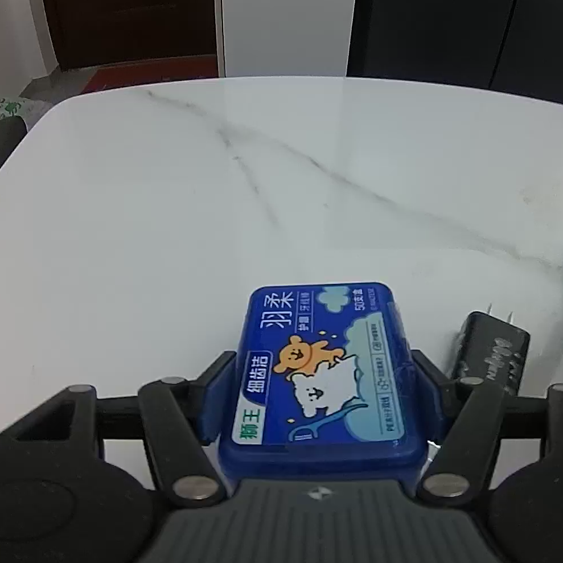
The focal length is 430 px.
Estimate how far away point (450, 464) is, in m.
0.067
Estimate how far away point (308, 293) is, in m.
0.162
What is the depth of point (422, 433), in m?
0.108
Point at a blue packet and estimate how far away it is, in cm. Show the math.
Location: (325, 374)
Opposite edges: (237, 380), (415, 383)
Size in the image = sqrt((415 - 237)**2 + (383 - 380)**2) = 178 px
Actual size ~ 5.4 cm
Distance from the camera = focal length * actual size / size in the image = 430 * 5.4 / 178 = 13.0 cm
